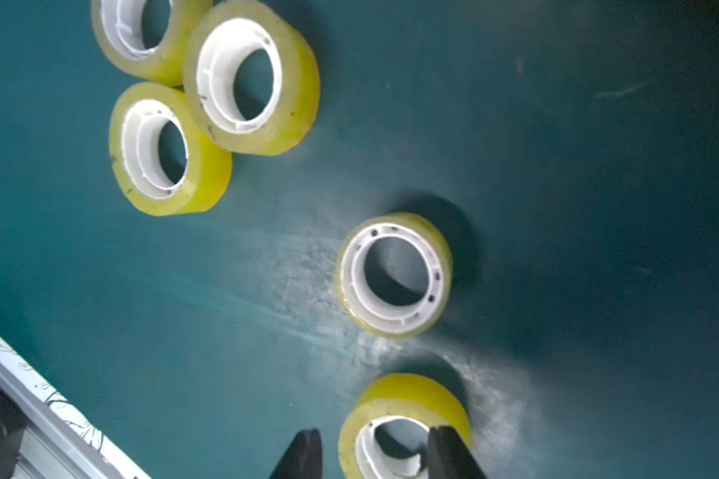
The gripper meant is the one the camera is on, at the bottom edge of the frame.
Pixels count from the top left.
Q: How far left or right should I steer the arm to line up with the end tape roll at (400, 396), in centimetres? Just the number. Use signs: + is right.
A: +1.2
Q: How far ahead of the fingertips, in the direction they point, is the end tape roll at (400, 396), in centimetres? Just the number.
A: 3.0
